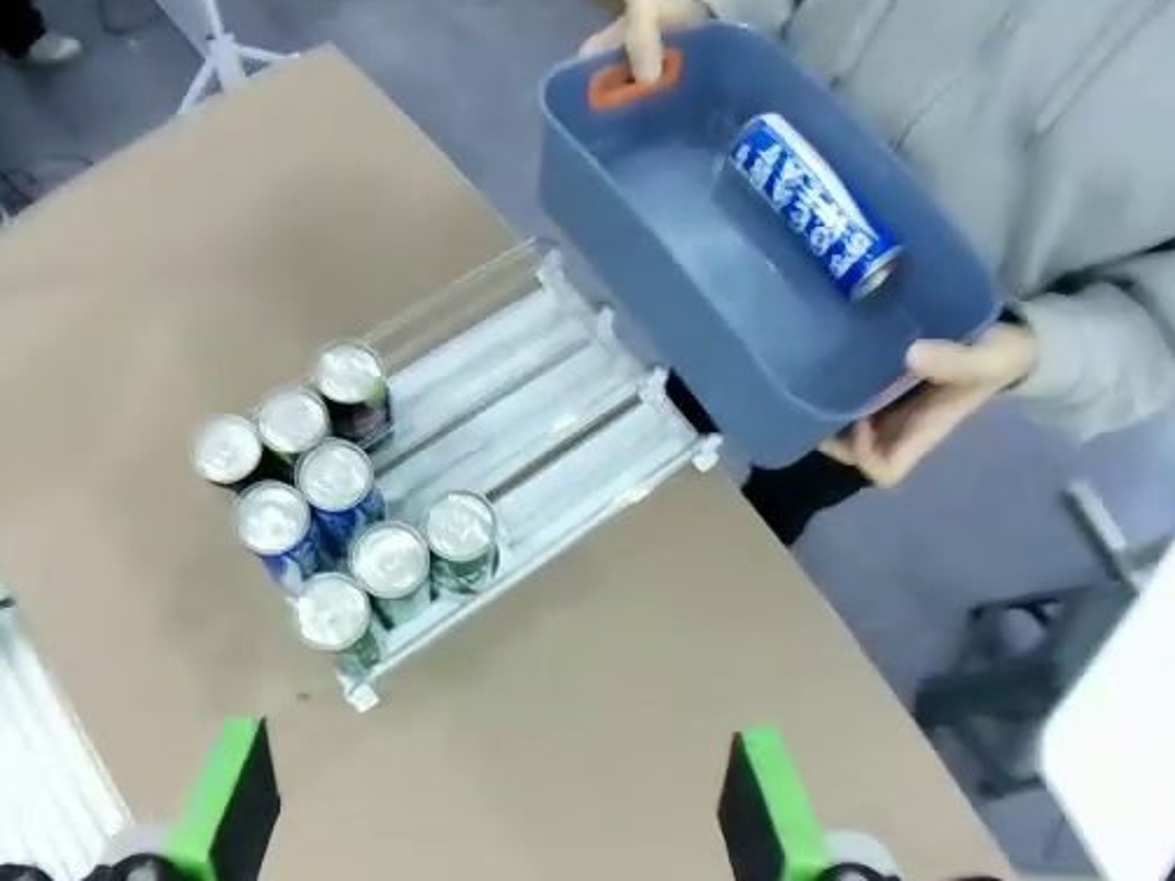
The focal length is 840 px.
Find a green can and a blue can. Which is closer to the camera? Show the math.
Green can: at (463, 536), depth: about 56.5 cm
Blue can: at (774, 155), depth: about 51.0 cm
Depths: 51.0 < 56.5
Answer: blue can
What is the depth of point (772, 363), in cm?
53.4
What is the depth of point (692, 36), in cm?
50.9
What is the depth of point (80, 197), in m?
0.817
